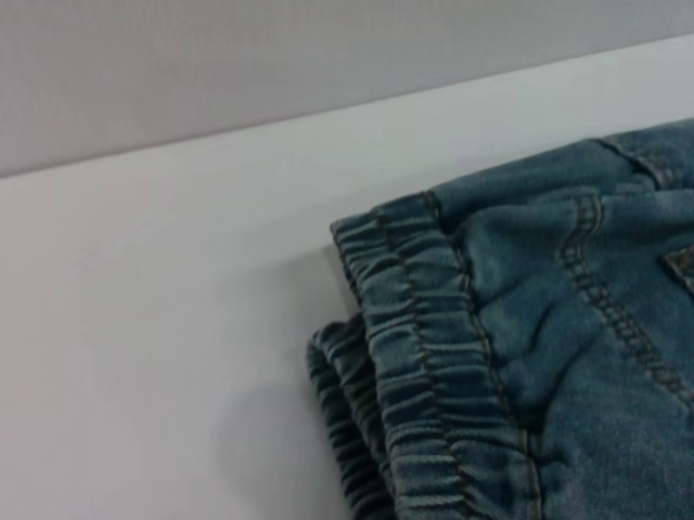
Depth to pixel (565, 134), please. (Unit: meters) roughly 0.338 m
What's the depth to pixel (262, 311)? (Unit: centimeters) roughly 27.6 cm
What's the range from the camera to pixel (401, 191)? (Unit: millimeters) roughly 317 mm
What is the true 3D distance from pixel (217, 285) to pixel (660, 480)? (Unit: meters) roughly 0.180 m
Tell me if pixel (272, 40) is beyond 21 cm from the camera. yes
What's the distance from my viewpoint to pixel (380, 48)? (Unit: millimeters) roughly 332 mm
